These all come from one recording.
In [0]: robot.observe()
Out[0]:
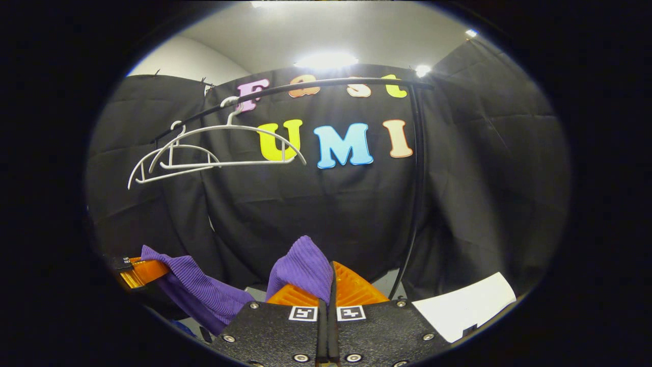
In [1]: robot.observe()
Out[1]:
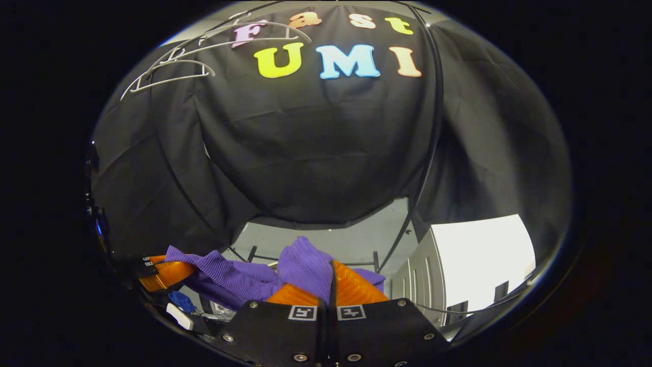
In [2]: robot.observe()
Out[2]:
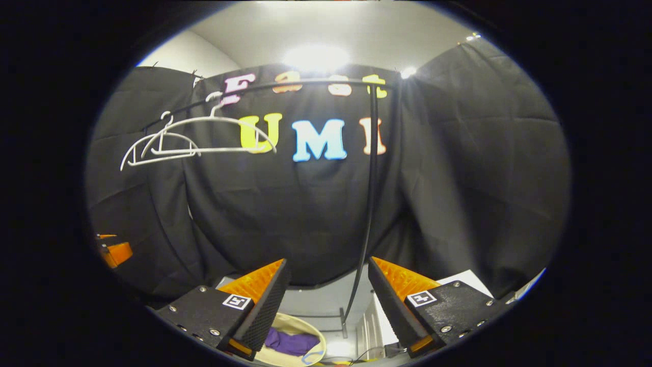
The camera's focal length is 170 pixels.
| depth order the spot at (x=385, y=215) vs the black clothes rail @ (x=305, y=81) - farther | The spot at (x=385, y=215) |
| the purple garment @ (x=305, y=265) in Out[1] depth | 112mm |
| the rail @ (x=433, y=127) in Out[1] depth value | 277mm |
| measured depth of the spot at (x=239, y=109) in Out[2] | 969mm |
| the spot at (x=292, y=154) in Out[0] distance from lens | 1016mm |
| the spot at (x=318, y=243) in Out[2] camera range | 1062mm |
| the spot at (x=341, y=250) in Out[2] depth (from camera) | 1114mm |
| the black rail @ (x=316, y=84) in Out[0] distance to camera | 282mm |
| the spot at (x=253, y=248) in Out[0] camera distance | 984mm |
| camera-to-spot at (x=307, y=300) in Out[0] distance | 79mm |
